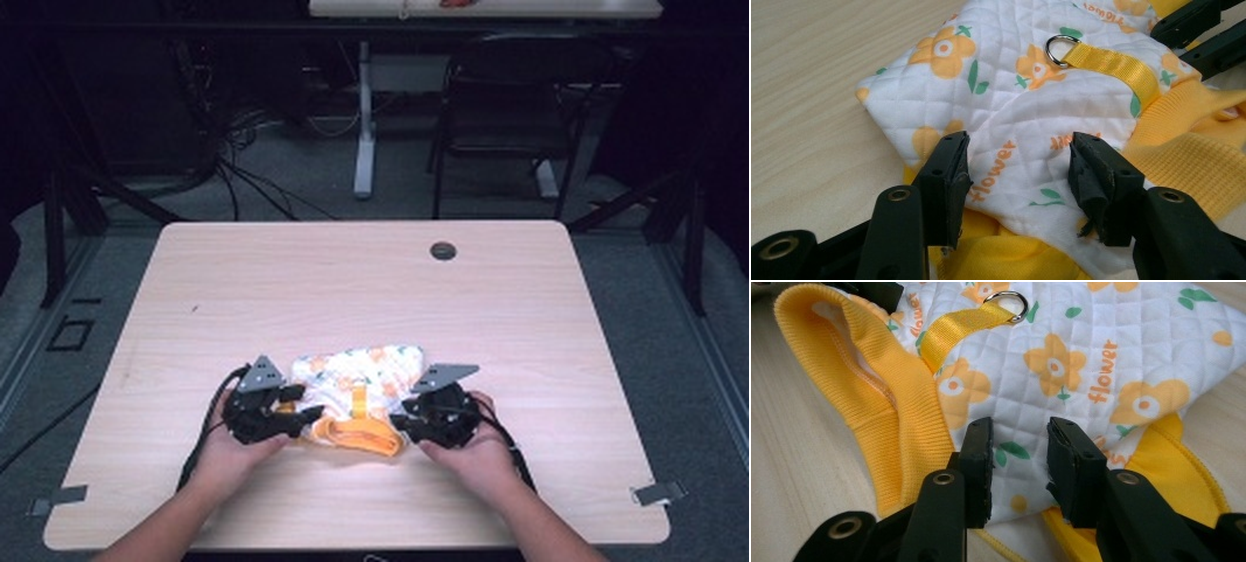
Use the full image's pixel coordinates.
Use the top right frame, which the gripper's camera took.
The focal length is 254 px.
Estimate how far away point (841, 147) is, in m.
0.123
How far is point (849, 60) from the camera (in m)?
0.155
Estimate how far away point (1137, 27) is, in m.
0.173
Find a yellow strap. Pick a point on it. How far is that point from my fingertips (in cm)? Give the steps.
Where the fingertips would meet: at (1020, 157), depth ≈ 11.4 cm
Yellow strap: at (1111, 62), depth ≈ 11.5 cm
Ahead = object depth - fingertip depth = 11.5 - 11.4 = 0.1 cm
Right of the fingertips ≈ 4.2 cm
Down from the fingertips ≈ -4.3 cm
Total distance = √(ahead² + right² + down²) = √(0.1² + 4.2² + (-4.3)²) = 6.0 cm
